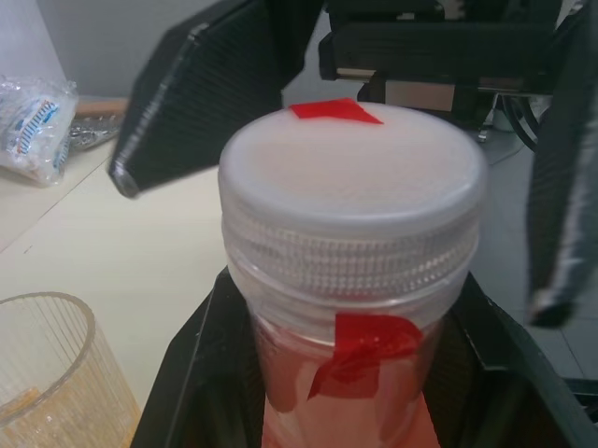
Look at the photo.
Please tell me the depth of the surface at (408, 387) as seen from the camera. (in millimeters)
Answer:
Approx. 64 millimeters
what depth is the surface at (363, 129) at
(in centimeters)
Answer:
Approx. 6.2 centimeters
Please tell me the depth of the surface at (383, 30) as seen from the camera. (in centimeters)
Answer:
Approx. 9.4 centimeters
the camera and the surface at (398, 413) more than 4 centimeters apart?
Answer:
Yes
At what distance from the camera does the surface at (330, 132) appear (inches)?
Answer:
Approx. 2.4 inches
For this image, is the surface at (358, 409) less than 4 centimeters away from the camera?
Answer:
No
